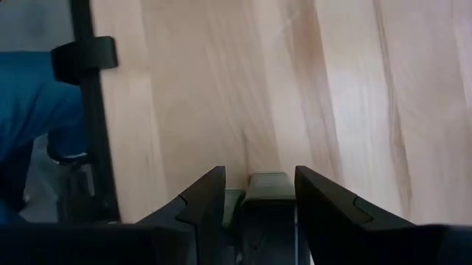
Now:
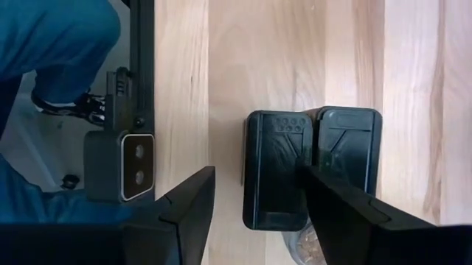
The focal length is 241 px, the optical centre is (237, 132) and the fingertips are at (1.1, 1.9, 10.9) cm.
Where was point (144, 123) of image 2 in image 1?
[108, 208]
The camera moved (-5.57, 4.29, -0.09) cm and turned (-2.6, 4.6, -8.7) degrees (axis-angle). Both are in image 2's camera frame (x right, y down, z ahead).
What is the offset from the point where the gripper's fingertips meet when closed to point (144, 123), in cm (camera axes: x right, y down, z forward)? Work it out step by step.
Match in image 1: (108, 208)
Lens distortion: small
Without the rotation = (108, 208) rotated by (2.6, -4.6, 8.7) degrees = (74, 177)
Shift in x = 74 - 144 = -70 px
Pixels from centre = 74 - 237 = -163 px
Depth = (focal length * move right - pixels from centre * move ahead) / shift = (241 * (-5.57) - (-163) * (-0.09)) / (-70) = (-1342.37 - 14.67) / (-70) = -1357.04 / (-70) = 19.4 cm
Right of the camera = (x - centre x) * depth / focal length = (144 - 237) * 19.4 / 241 = -7.5 cm
Down from the camera = (y - centre y) * depth / focal length = (123 - 132) * 19.4 / 241 = -0.7 cm
From the fingertips = (right, down, depth) - fingertips = (-7.5, -0.7, 19.4) - (1.1, 1.9, 10.9) = (-8.6, -2.6, 8.5) cm
If I closed now, would that point be between the fingertips? no
